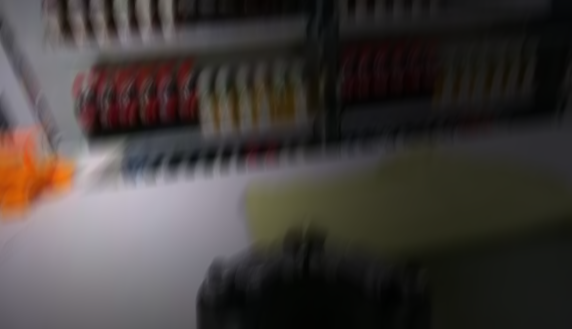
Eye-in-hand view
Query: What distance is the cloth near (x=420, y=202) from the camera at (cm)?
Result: 46.4 cm
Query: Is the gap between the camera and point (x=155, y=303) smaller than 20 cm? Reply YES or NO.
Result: NO
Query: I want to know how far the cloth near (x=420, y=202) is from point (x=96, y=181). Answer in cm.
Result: 69.2 cm
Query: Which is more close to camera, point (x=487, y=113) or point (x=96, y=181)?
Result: point (x=96, y=181)
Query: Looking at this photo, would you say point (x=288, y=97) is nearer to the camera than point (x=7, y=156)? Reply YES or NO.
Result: NO
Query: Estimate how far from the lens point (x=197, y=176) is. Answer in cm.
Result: 61.6 cm
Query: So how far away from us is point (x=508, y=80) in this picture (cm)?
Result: 123.9 cm
